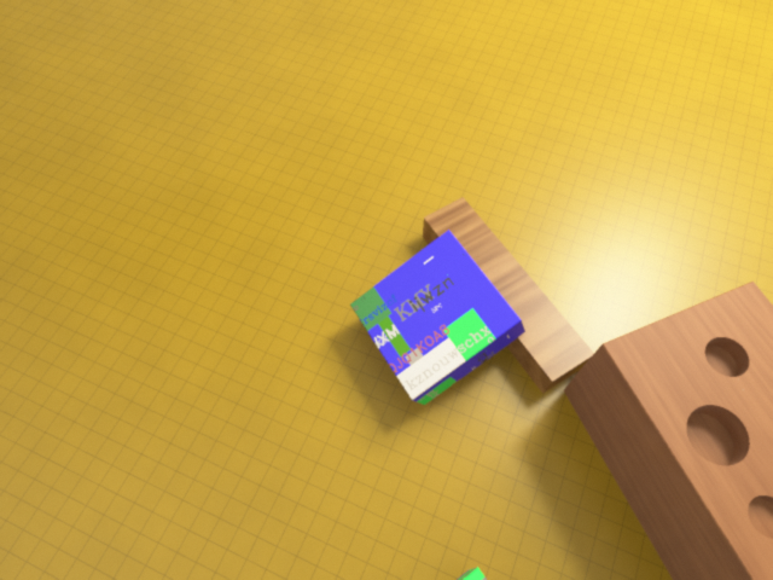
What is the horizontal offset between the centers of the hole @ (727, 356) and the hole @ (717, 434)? about 1.6 inches
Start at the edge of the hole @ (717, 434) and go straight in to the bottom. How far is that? about 0.5 inches
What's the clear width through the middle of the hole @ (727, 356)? about 0.8 inches
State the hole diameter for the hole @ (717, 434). about 1.1 inches
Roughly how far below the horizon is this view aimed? about 62°
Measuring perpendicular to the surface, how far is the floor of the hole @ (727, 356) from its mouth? about 0.4 inches
